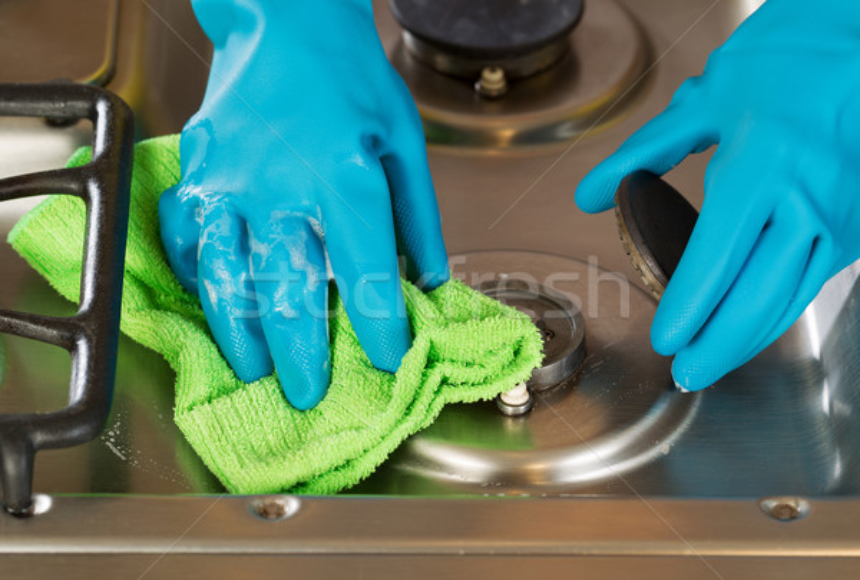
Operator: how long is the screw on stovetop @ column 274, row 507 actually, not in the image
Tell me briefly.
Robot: 0.018m end to end.
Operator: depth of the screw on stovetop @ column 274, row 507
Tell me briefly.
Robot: Looks like 0.604m.
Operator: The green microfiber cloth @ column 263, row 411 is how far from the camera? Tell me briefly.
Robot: It's roughly 0.718m from the lens.
